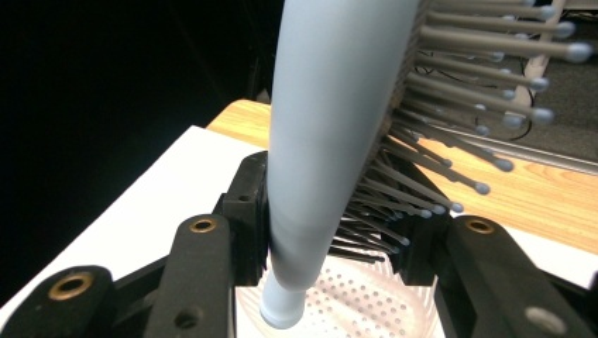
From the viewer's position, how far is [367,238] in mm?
95

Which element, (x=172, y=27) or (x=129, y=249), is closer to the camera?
(x=129, y=249)

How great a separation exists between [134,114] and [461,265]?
3.785 ft

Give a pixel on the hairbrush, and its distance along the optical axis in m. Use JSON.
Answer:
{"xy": [332, 127], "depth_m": 0.055}

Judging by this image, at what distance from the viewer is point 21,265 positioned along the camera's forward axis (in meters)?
0.835

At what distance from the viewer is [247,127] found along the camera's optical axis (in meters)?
0.492

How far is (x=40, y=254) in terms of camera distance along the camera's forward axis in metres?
0.867

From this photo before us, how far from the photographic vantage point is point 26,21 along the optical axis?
75.9 centimetres

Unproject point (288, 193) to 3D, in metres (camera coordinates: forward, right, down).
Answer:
(0.069, -0.002, 0.005)

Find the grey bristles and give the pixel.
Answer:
[452, 106]

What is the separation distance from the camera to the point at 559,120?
3.651ft

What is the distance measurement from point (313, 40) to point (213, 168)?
396 mm

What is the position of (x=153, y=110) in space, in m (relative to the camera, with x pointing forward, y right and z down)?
(1.092, -0.518, -0.213)

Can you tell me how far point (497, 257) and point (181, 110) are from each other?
1.266 m

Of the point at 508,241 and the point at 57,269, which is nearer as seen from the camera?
the point at 508,241

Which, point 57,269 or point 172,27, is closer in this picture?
point 57,269

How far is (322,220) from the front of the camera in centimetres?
7.3

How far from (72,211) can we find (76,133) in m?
0.240

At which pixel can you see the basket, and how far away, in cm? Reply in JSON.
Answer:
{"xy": [367, 302], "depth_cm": 25.6}

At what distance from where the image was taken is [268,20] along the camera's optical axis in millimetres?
1256
